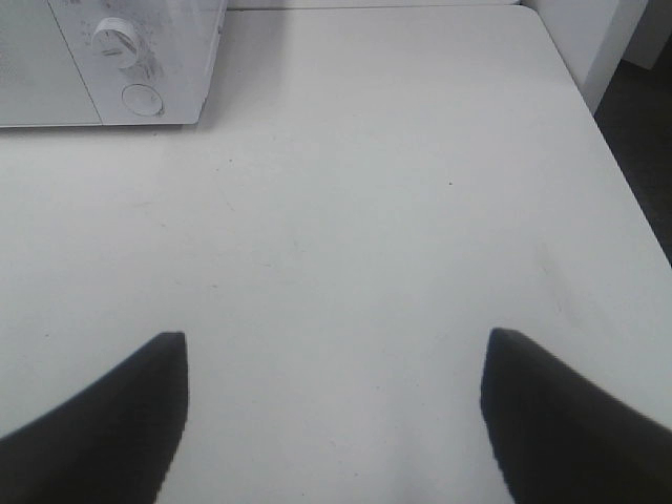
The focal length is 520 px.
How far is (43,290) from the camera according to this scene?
0.411 metres

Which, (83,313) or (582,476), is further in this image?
(83,313)

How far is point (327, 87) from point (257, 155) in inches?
5.09

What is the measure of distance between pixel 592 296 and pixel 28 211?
47.4 centimetres

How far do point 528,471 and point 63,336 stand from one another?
0.371 meters

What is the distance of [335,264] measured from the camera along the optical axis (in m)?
0.425

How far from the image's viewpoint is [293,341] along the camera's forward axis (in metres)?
0.380

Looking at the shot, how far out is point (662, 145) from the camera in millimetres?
1513

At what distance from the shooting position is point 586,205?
0.464 m

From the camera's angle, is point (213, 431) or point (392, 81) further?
point (392, 81)

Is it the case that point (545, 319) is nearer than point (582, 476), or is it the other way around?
point (582, 476)

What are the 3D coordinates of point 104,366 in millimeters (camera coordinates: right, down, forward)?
(-162, 94, 370)

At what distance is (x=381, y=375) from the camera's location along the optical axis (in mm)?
363

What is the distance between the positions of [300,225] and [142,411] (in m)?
0.361

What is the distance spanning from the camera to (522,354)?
4.04 inches

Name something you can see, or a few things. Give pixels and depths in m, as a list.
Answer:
- microwave (105, 58): 0.436 m

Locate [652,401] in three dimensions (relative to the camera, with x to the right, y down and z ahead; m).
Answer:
(0.210, 0.112, 0.350)

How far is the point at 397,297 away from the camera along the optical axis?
1.322 feet
